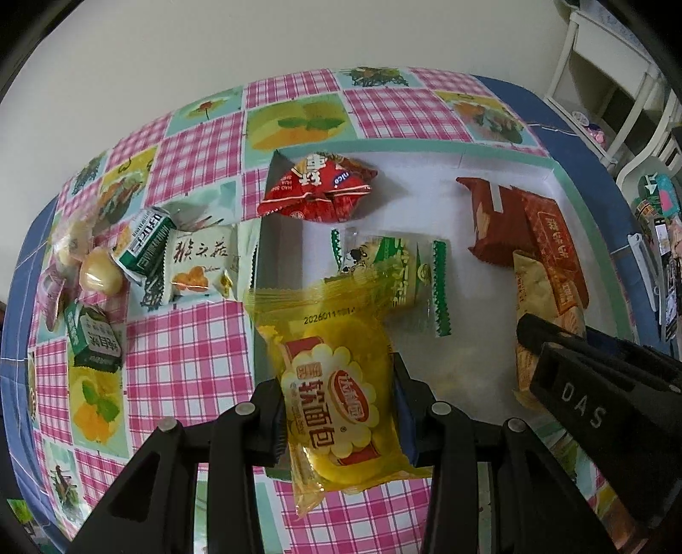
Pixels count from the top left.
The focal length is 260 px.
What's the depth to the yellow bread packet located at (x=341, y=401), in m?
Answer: 0.085 metres.
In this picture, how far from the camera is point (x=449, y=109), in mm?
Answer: 245 millimetres.
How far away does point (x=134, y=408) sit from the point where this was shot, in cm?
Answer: 14.8 centimetres.
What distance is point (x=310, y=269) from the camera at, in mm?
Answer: 178 millimetres.
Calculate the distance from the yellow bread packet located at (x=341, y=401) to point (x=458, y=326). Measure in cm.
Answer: 10.8 centimetres.
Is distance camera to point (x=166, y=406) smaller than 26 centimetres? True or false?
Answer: True.
